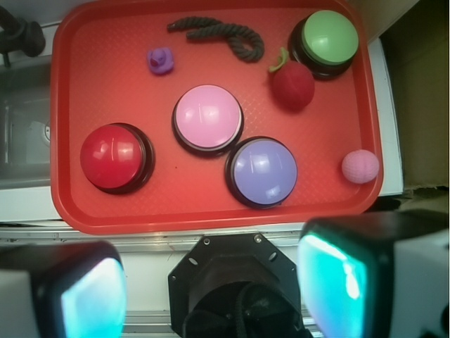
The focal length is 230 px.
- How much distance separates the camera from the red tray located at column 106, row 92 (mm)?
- 290 mm
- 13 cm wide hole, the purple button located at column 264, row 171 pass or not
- Yes
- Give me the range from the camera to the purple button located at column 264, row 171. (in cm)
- 26.0 cm
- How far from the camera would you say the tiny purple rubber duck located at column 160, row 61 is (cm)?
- 27.9 cm
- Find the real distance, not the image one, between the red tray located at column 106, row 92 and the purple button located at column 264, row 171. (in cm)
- 22.0 cm
